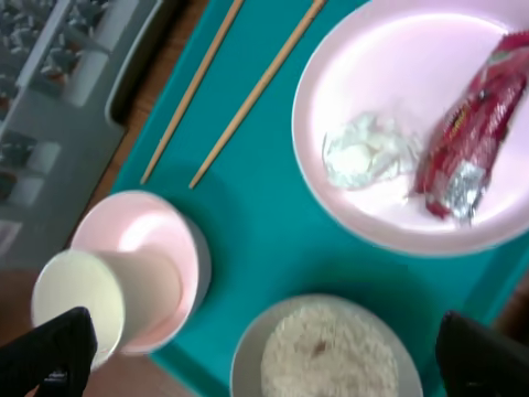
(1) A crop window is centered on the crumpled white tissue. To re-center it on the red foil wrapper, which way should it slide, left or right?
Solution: Right.
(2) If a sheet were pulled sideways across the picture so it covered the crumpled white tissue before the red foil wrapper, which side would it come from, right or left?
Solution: Left.
